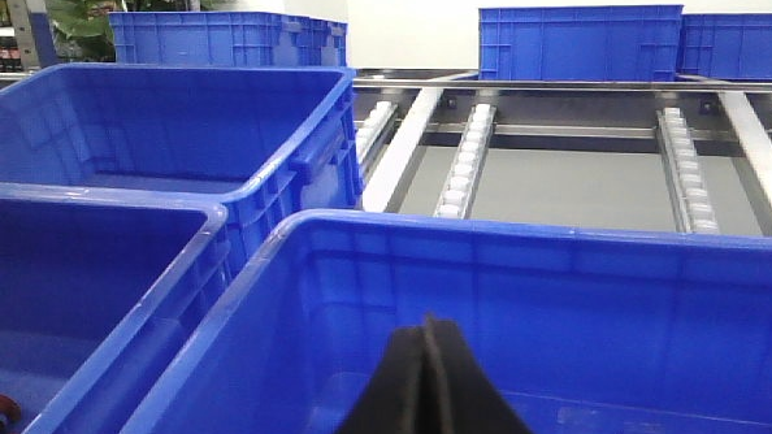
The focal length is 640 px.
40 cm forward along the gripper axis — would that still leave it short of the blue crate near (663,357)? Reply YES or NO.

NO

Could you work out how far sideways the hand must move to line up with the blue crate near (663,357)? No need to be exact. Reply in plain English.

Something like 18 cm right.

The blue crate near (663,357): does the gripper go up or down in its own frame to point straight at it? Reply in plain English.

Move down.

